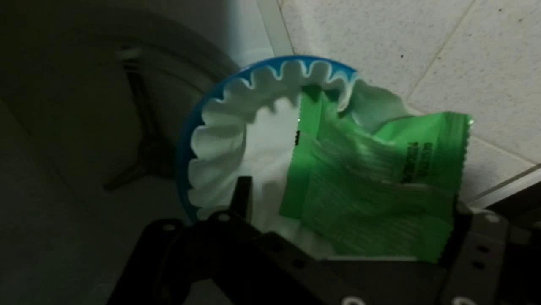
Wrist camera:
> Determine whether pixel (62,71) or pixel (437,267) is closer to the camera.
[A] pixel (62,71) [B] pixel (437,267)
B
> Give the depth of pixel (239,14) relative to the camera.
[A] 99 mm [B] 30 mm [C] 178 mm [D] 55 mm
C
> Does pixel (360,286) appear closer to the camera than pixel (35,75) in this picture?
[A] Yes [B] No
A
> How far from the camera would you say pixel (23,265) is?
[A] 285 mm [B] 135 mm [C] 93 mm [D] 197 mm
A
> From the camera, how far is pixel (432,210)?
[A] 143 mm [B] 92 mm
A
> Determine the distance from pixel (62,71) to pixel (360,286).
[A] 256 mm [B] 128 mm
A
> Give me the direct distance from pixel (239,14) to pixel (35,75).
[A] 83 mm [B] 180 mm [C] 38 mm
B
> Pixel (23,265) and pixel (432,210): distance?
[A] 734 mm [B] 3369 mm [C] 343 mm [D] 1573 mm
C
